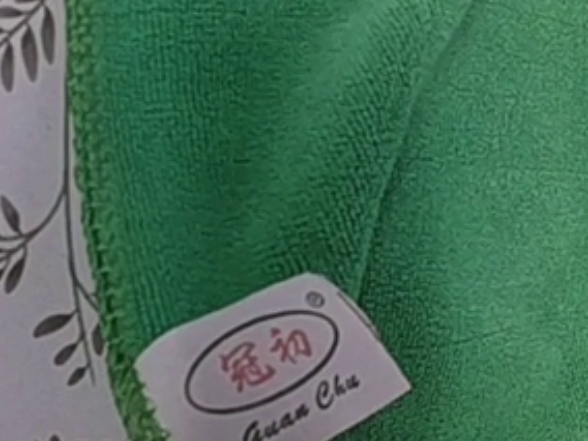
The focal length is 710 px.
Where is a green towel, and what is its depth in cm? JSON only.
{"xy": [340, 5], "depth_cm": 13.3}
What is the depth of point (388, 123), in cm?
13.4
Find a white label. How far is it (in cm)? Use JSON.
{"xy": [261, 381], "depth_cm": 11.7}
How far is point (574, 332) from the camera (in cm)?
16.1
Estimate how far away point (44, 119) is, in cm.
11.9
